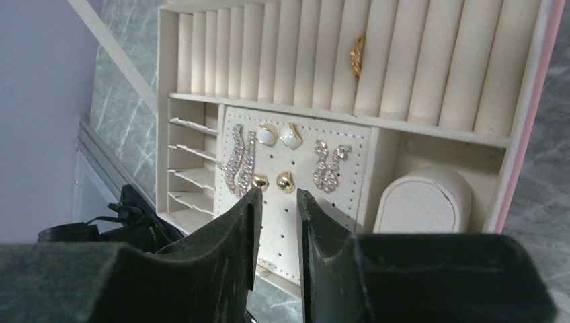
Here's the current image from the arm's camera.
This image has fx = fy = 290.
<question>If you measured straight from the spot at pixel (335, 194) to the white cushion seen at (420, 202) with a ruler, what would you get? Answer in centimetres. Roughly is fine.</question>
<answer>4</answer>
<question>What depth does the camera see the white cushion seen at (420, 202) at? Answer in centimetres. Roughly is fine.</question>
<answer>12</answer>
<question>which is deeper the spot at pixel (335, 194) or the spot at pixel (473, 262)</question>
<answer>spot at pixel (335, 194)</answer>
<question>Not the pixel distance, the real one: how far is the spot at pixel (473, 262) from the spot at pixel (95, 59)? Answer in centimetres. Roughly is fine.</question>
<answer>61</answer>
